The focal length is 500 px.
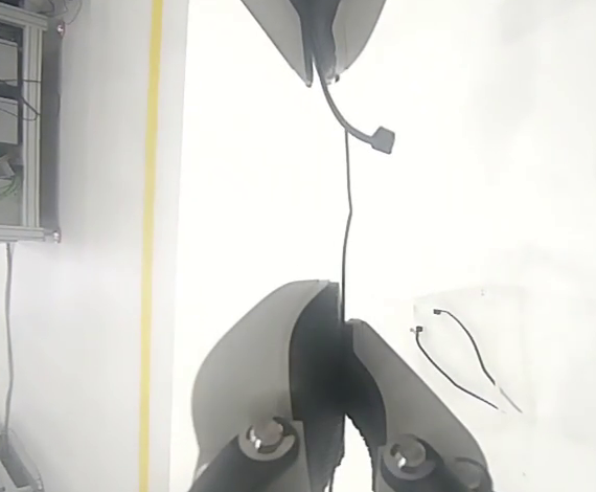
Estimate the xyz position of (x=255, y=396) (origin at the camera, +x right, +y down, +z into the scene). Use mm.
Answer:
(-9, 30, 97)

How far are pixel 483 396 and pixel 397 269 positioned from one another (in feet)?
0.393

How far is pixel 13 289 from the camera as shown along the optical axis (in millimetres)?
3994

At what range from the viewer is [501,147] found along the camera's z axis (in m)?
0.338

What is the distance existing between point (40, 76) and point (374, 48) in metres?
3.100

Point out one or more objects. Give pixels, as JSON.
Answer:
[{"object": "zip tie", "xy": [347, 218]}]

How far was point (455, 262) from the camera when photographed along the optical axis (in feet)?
1.172

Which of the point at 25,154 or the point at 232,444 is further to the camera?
the point at 25,154

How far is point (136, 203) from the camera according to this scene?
238.0cm

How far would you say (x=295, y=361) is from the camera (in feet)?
0.337

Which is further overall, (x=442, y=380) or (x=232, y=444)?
(x=442, y=380)

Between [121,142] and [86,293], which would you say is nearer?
[121,142]

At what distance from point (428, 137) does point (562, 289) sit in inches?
6.03

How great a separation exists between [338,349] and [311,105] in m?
0.400

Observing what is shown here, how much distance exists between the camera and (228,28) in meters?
0.600

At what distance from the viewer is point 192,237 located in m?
0.643

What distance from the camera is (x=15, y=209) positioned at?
307.8cm

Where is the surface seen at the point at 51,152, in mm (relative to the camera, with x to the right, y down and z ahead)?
(-1484, -554, 3266)
